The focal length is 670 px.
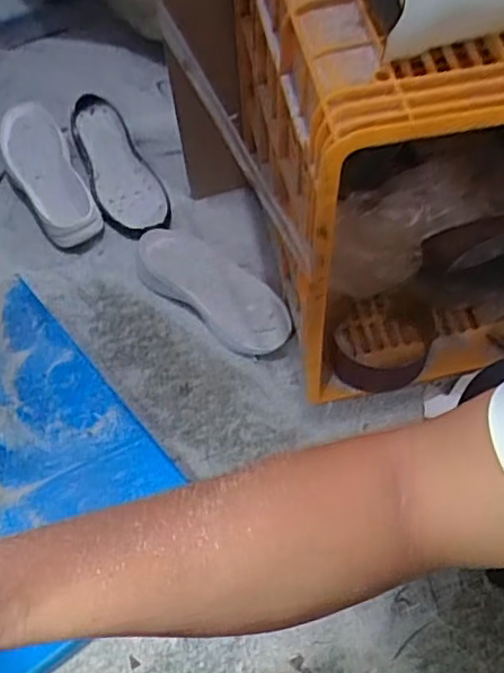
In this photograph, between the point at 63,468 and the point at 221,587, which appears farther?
the point at 63,468

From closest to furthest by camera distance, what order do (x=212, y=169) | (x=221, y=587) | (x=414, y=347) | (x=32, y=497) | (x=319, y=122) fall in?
(x=221, y=587), (x=319, y=122), (x=32, y=497), (x=414, y=347), (x=212, y=169)

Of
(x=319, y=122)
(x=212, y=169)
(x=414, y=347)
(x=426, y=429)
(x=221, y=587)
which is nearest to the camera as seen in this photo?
(x=221, y=587)

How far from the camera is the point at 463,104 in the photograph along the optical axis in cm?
54.5

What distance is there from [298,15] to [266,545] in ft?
1.607

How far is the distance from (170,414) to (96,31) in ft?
2.656

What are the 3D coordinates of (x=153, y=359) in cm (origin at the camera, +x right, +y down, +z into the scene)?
(-14.4, 3.6, 99.7)

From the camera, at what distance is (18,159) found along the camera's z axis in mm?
1148

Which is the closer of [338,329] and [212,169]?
[338,329]

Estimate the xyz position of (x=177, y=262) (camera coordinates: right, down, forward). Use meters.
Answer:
(-0.111, -0.108, 1.037)

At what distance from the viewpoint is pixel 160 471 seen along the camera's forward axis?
860 millimetres

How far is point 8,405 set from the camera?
915 millimetres

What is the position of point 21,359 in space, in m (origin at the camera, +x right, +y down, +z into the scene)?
(-0.322, 0.035, 0.956)

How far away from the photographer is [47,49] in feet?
4.300

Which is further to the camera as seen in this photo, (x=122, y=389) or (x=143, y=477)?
(x=122, y=389)

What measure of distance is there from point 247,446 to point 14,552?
0.641 m

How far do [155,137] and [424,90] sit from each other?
2.482 ft

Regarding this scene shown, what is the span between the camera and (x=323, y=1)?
0.613 meters

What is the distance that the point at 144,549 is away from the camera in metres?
0.301

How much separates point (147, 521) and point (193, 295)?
710 mm

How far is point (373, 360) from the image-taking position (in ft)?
3.091

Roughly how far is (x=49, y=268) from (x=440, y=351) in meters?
0.617

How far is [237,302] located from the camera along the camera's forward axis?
100.9 cm
